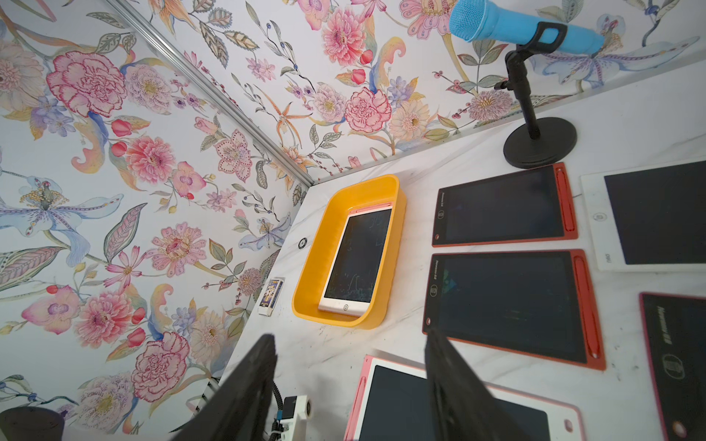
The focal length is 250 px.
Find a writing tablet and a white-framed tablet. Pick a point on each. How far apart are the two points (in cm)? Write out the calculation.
Writing tablet: at (516, 302), depth ≈ 36.7 cm
White-framed tablet: at (354, 271), depth ≈ 60.8 cm
Difference across the image ≈ 23.2 cm
Depth difference = 60.8 − 36.7 = 24.1 cm
Distance = √(difference across the image² + depth difference²) = √(23.2² + 24.1²) = 33.5 cm
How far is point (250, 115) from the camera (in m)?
0.906
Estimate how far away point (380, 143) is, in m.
0.791
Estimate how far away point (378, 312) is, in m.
0.466
